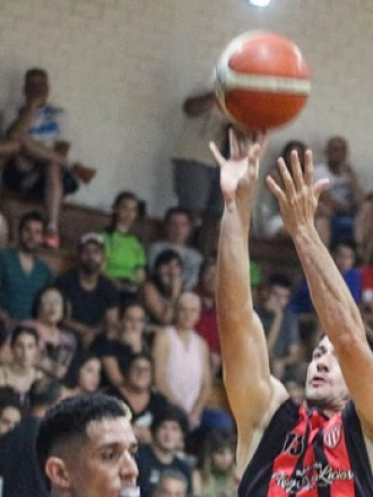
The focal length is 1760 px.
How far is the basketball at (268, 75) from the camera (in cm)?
532.0
